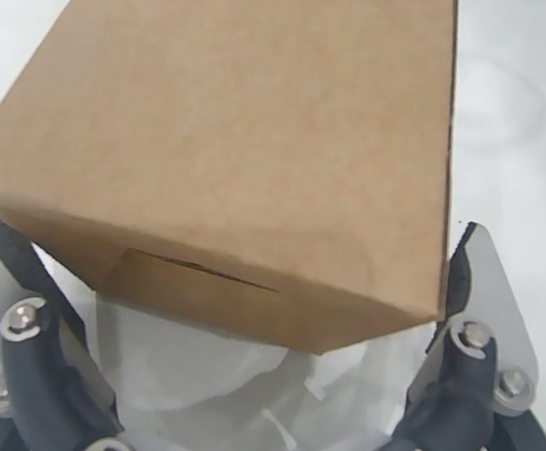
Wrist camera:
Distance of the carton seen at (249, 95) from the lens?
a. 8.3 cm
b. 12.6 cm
a
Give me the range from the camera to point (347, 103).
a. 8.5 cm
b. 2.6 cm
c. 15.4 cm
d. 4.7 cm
a
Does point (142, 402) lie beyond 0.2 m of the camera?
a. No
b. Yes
a
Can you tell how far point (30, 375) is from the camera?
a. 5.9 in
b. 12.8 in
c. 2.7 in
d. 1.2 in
c
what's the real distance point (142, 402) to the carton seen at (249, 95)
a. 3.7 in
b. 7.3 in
a
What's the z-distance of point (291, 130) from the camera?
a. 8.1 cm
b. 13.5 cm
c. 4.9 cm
a
